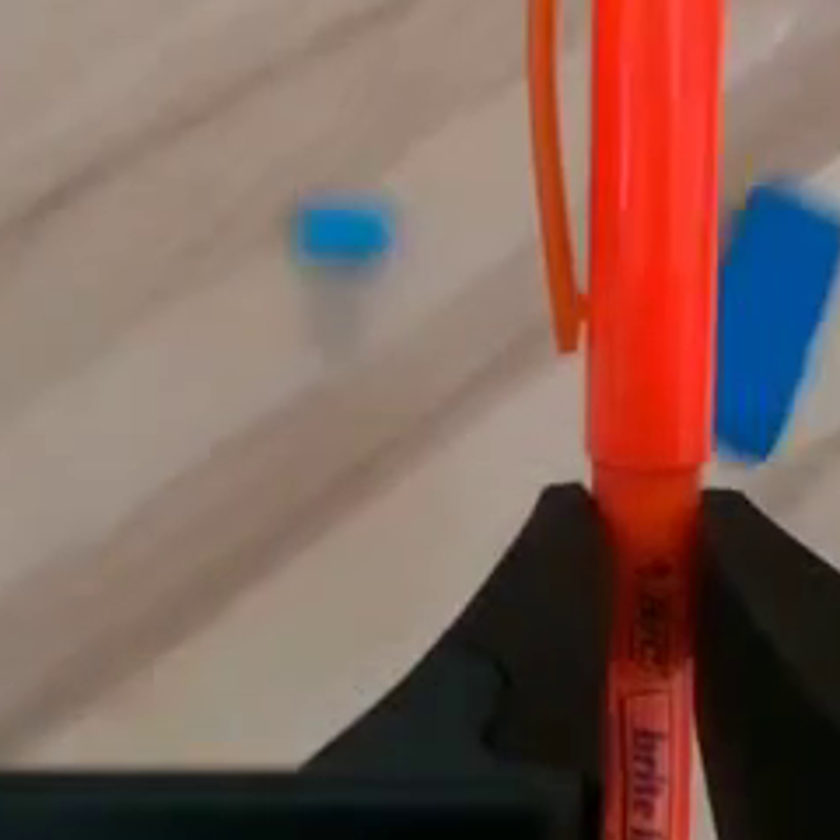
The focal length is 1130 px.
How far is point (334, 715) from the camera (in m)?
0.19
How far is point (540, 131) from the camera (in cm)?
20.4
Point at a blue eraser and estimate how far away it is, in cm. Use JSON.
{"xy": [782, 246], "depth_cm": 20.4}
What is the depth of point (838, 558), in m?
0.21
